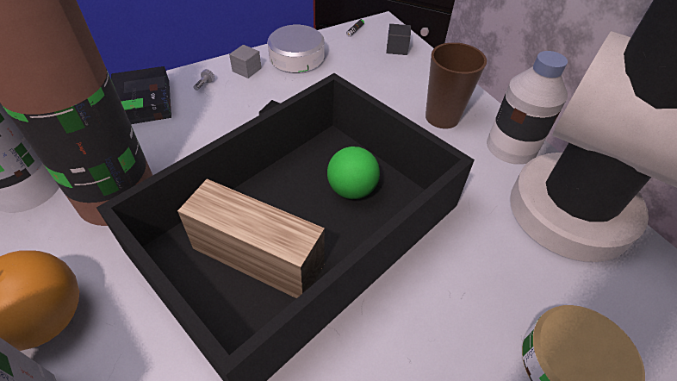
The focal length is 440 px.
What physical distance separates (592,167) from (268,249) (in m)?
0.30

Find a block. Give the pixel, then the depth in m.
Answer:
[254,237], 0.381 m

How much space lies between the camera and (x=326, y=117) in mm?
552

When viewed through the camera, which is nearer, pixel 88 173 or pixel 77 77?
pixel 77 77

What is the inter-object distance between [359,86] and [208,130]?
8.79 inches

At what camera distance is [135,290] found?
1.369 feet

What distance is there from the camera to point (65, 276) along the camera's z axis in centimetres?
36.7

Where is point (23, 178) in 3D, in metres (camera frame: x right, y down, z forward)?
(-0.331, -0.012, 0.448)

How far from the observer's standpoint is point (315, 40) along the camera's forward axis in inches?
25.44

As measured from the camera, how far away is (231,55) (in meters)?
0.62

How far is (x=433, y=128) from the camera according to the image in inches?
22.86

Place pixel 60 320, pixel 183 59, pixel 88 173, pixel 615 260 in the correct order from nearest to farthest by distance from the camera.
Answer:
pixel 60 320
pixel 88 173
pixel 615 260
pixel 183 59

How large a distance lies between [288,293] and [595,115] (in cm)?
30.6

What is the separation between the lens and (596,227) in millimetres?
440

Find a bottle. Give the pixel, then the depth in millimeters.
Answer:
(529,109), 482 millimeters

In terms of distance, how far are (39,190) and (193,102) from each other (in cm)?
22.0

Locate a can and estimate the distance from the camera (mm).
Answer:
(296, 48), 630 mm

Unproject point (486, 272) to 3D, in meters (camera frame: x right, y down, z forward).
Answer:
(0.148, 0.082, 0.443)

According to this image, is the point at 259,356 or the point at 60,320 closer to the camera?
the point at 259,356

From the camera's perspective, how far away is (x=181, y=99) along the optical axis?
23.78 inches

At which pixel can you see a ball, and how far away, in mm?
(353, 172), 453 mm
